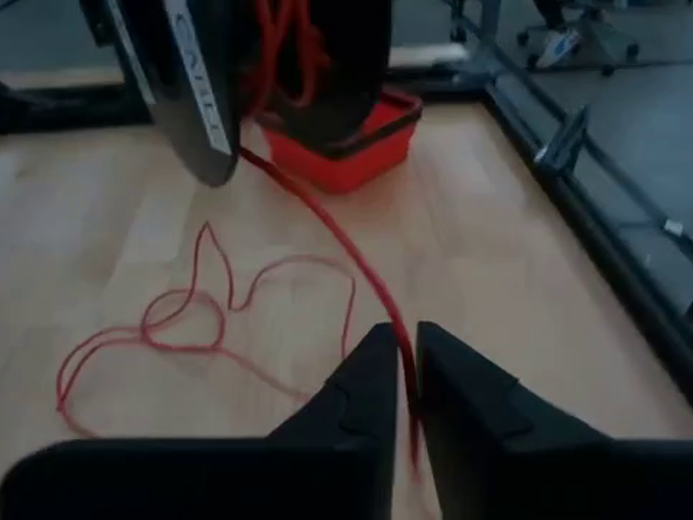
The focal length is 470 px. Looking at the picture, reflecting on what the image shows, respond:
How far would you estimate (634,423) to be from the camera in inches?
9.50

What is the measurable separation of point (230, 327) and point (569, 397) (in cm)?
20.5

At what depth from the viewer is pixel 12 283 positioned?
1.107 ft

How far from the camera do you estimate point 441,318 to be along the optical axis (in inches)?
11.78

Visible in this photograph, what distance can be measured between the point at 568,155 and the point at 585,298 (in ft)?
0.486

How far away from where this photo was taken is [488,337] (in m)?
0.287

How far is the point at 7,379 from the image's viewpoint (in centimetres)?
27.8

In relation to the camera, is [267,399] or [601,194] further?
[601,194]

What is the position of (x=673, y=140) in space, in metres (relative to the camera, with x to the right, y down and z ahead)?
(1.428, -0.520, 1.990)

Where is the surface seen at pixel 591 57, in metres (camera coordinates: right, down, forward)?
(1.404, -1.163, 2.634)

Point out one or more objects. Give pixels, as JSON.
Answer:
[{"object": "wire strand", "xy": [400, 334]}, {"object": "red box", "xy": [350, 145]}]

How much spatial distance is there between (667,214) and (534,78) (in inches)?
48.00

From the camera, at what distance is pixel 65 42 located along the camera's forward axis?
114.84 inches

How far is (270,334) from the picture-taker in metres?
0.295

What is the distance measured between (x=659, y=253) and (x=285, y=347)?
1585 millimetres

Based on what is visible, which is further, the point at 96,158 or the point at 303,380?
the point at 96,158

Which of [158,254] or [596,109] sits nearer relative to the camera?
[158,254]

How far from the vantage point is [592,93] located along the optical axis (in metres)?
2.366
